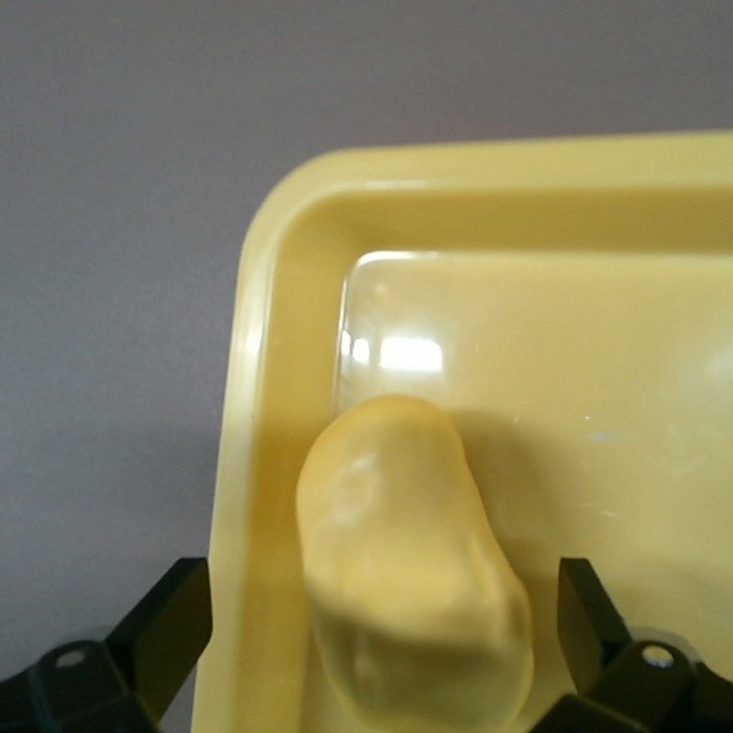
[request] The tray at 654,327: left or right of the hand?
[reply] right
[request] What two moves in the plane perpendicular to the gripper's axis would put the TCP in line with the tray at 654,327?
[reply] right: 8.2 cm and up: 7.4 cm
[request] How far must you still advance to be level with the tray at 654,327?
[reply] 2.6 cm
